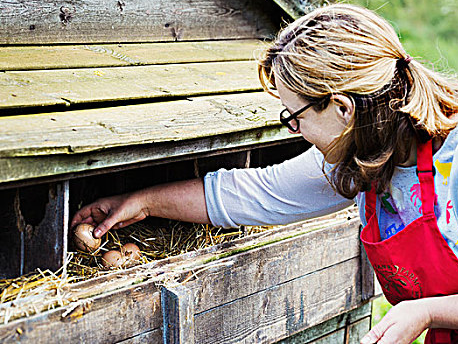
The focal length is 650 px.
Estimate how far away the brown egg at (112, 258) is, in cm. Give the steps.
Edges: (101, 258), (124, 258)
Actual span ~ 7.6 cm
Span in pixels = 124 - 101 = 23 px
Depth = focal length * actual span / span in pixels = 650 * 7.6 / 23 = 214.8 cm
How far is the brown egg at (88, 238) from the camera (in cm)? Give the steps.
Edges: (87, 223), (87, 251)
Actual span ~ 9.4 cm
Span in pixels = 251 - 223 = 28 px
Depth = focal length * actual span / span in pixels = 650 * 9.4 / 28 = 218.2 cm
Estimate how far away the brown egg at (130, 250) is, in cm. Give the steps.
Edges: (121, 251), (140, 251)
Actual span ~ 6.5 cm
Span in pixels = 140 - 121 = 19 px
Depth = focal length * actual span / span in pixels = 650 * 6.5 / 19 = 222.4 cm
